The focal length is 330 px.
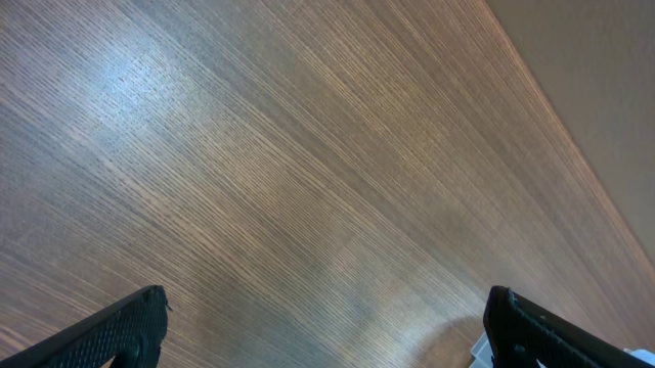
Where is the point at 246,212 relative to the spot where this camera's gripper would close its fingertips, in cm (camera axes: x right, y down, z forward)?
(-6.9, -1.1, 18.7)

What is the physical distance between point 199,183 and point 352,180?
135mm

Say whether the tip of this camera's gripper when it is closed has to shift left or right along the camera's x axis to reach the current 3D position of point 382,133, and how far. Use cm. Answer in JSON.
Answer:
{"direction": "right", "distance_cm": 5.2}

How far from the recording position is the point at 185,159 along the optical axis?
0.263m

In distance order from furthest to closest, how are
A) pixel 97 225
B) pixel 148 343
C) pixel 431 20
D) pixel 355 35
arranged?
pixel 431 20 → pixel 355 35 → pixel 97 225 → pixel 148 343

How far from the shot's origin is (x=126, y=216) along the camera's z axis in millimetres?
252

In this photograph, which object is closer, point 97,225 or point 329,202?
point 97,225

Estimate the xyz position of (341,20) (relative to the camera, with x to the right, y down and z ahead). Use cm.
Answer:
(1.1, -14.9, 30.0)

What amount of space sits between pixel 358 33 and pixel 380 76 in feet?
0.143

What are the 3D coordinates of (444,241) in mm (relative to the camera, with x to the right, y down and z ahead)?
(123, 60, 353)

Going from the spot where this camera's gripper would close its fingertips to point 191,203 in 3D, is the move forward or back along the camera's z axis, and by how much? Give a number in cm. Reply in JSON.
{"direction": "forward", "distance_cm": 17.2}

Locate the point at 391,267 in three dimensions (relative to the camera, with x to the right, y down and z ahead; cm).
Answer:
(6.2, 8.2, 33.3)

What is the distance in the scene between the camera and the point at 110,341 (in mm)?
71

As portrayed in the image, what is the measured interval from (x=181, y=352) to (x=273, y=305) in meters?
0.082

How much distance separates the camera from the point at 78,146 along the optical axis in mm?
239

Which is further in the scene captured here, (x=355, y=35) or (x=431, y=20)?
(x=431, y=20)

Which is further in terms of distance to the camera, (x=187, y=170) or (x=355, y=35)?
(x=355, y=35)

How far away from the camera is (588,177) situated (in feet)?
1.388

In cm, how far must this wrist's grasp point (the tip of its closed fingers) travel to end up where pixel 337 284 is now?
22.7

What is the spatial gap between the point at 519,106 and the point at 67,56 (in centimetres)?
42.8

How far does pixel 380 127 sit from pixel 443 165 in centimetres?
8.3

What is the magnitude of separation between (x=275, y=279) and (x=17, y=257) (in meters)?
0.185

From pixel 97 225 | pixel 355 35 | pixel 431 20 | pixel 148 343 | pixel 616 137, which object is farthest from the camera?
pixel 616 137

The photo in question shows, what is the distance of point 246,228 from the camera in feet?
0.927

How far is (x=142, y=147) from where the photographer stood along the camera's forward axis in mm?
253

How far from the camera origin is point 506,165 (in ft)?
1.232

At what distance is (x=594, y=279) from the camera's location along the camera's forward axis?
439 millimetres
